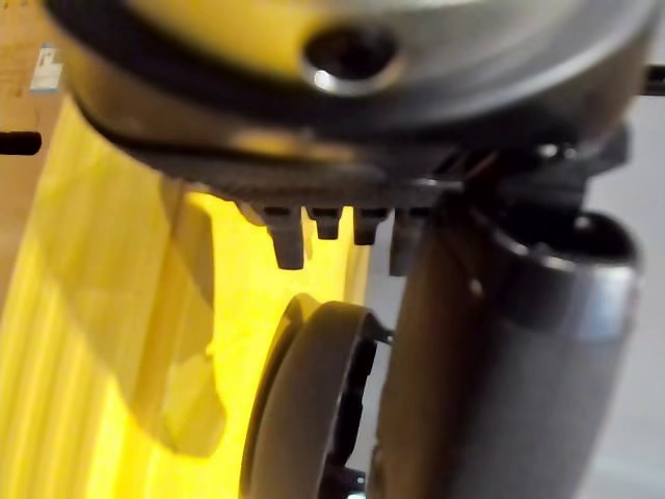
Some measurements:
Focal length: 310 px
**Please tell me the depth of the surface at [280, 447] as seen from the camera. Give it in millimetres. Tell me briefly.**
Looks like 165 mm.

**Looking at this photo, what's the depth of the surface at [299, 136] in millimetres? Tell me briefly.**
Around 47 mm.

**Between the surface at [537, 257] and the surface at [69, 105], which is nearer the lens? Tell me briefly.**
the surface at [537, 257]

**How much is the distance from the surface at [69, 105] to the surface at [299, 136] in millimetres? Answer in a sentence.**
The distance is about 86 mm.

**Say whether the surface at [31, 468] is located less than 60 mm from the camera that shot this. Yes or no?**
no

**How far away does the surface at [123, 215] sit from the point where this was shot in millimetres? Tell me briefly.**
Approximately 89 mm.

